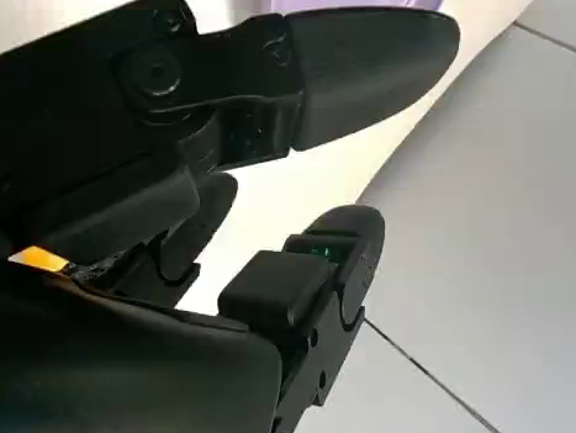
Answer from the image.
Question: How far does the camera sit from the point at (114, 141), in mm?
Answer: 66 mm.

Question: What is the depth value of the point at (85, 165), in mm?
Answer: 65 mm.

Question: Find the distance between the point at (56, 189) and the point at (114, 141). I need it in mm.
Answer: 10 mm.

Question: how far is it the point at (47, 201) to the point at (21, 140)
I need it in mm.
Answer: 9 mm.

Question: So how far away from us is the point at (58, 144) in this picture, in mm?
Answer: 64 mm.

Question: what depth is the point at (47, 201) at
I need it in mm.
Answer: 64 mm.

